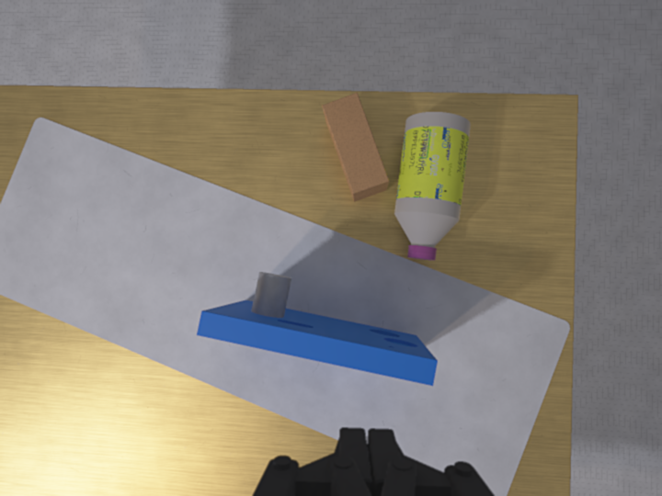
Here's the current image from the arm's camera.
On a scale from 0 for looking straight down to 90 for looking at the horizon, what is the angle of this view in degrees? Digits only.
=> 5
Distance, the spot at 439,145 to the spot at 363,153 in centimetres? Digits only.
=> 7.8
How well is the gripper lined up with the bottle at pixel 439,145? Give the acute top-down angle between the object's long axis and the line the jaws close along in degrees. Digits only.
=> 84
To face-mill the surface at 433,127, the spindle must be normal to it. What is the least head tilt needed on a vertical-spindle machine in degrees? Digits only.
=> 14
